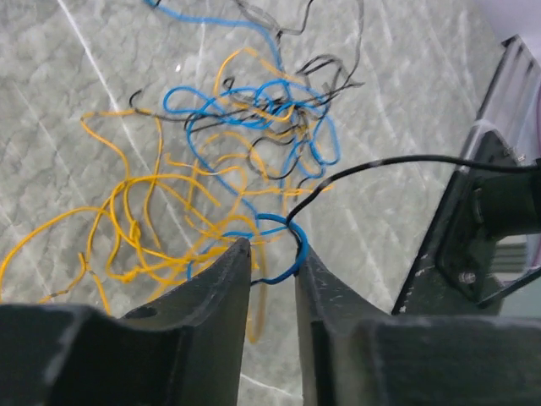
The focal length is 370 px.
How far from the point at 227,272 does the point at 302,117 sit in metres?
0.208

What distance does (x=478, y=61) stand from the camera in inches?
17.39

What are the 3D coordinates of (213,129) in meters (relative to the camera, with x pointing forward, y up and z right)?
(0.252, 0.050, -0.039)

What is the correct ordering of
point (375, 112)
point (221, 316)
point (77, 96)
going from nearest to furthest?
point (221, 316) < point (77, 96) < point (375, 112)

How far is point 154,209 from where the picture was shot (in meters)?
0.225

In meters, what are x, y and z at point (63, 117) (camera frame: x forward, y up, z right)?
(0.209, 0.048, -0.116)

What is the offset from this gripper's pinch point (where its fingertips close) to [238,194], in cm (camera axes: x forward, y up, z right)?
(10.4, 2.4, -2.3)

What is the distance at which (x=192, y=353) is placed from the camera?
0.208ft

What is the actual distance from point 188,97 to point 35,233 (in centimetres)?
12.2

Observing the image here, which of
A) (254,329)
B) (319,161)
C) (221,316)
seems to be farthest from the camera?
(319,161)

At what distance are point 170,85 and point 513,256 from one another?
1.334 feet

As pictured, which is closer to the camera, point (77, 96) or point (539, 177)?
point (77, 96)

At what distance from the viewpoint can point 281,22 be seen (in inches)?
11.67

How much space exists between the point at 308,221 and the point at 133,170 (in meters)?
0.128

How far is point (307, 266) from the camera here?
0.110 m

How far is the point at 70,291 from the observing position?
0.646 feet

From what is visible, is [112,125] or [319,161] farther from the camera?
[319,161]

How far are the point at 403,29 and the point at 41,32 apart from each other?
32.6 centimetres

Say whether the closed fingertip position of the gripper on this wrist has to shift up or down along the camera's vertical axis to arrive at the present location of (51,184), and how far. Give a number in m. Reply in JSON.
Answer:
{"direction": "up", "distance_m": 0.028}

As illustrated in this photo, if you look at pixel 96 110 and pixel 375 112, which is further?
pixel 375 112

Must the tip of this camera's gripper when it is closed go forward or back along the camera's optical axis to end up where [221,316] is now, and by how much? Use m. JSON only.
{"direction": "back", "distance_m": 0.060}

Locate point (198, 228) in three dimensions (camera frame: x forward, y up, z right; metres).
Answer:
(0.236, -0.016, -0.046)

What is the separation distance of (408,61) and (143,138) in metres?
0.284

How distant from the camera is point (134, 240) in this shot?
21.6cm

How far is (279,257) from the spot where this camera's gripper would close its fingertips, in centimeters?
11.3

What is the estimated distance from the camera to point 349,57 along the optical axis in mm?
328

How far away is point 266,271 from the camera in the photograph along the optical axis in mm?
254
